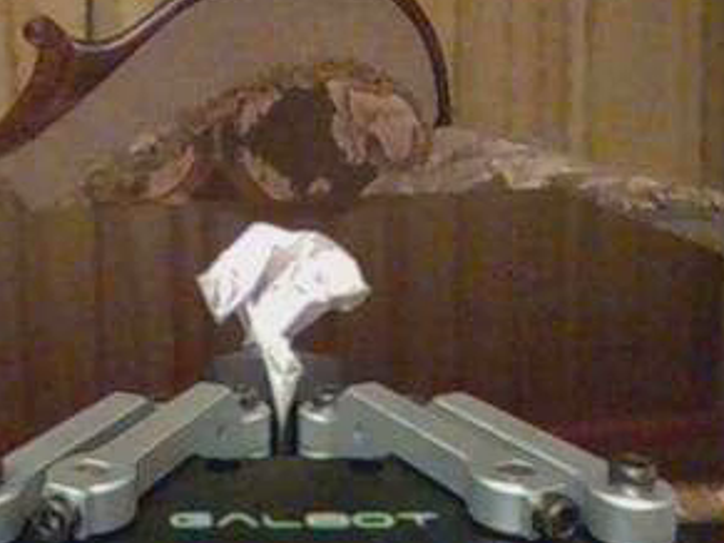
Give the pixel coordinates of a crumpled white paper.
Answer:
(284, 280)

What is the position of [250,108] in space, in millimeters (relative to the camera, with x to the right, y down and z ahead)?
(-193, -281, 1657)

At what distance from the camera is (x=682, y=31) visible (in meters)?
2.68

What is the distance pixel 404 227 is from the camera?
67.5 cm

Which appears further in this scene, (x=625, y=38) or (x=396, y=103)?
(x=625, y=38)

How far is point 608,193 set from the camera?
1.24 m

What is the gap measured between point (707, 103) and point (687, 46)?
0.17m

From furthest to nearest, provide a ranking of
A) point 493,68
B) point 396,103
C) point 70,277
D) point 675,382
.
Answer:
1. point 493,68
2. point 396,103
3. point 70,277
4. point 675,382

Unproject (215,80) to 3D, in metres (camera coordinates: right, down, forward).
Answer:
(-0.275, -0.358, 1.793)

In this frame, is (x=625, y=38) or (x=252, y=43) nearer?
(x=252, y=43)

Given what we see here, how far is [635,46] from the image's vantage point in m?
2.66

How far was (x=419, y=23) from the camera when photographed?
6.425ft

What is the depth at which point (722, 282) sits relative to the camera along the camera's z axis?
0.55 meters

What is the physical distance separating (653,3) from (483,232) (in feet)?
7.21

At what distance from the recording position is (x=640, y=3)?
103.68 inches

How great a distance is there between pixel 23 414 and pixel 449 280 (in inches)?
10.26

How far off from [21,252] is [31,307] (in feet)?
0.38

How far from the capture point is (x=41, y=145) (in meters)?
1.83
